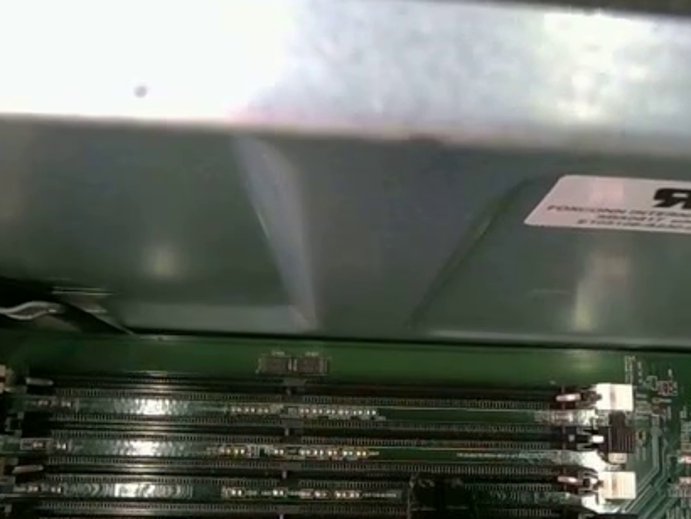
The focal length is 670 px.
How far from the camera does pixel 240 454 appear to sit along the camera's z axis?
0.556 ft

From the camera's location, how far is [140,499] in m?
0.17

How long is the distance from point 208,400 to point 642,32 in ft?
0.52

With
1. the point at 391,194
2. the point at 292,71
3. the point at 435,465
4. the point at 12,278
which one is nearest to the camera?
the point at 292,71

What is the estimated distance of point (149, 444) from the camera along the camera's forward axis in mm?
170

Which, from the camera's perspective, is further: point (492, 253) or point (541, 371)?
point (541, 371)

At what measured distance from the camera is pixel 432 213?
0.07 meters

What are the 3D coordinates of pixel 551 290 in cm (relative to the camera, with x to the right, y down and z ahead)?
(3.5, 0.5, 11.1)

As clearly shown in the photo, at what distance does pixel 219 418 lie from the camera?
0.17 metres

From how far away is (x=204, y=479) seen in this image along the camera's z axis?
6.62 inches

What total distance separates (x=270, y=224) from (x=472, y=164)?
0.127ft

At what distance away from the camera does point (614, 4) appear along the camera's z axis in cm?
3.0

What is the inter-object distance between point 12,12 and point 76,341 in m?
0.16

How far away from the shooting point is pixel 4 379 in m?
0.16

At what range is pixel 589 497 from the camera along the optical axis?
0.530 ft

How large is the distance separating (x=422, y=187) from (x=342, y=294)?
56 millimetres

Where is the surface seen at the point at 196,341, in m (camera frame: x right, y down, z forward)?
(-0.038, 0.021, 0.177)

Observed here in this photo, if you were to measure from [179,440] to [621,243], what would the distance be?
0.13 m

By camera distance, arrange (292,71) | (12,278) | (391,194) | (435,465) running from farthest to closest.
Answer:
(435,465) → (12,278) → (391,194) → (292,71)

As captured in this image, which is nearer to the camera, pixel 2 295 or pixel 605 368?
pixel 2 295

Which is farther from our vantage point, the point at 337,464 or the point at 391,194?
the point at 337,464

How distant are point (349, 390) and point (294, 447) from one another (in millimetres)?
20

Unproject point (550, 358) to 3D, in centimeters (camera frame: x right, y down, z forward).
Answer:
(5.5, 2.7, 17.5)
